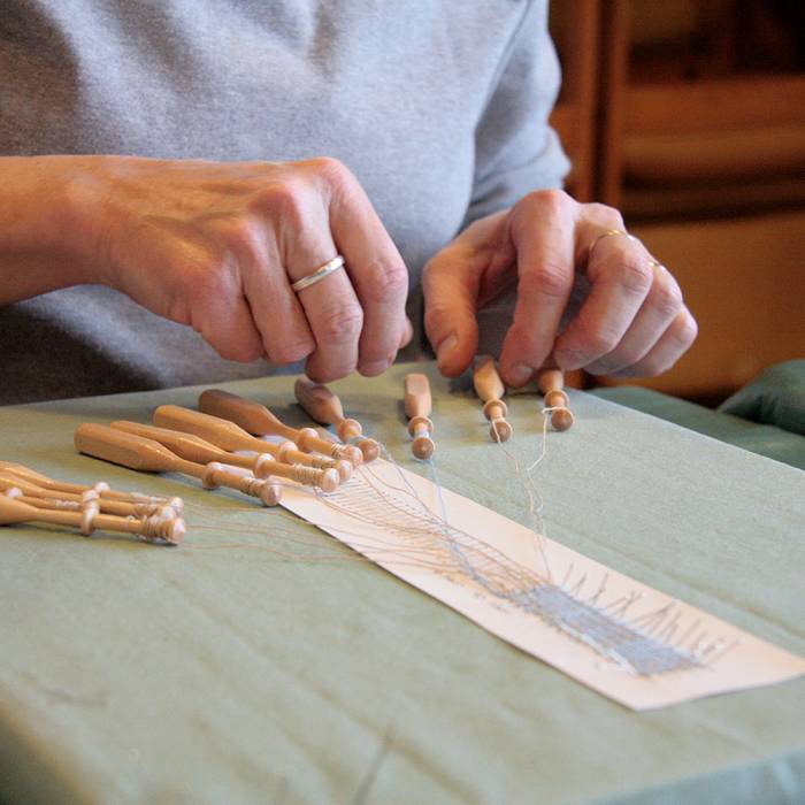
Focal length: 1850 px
camera depth of the wooden bobbin at [235, 459]: 68.2 cm
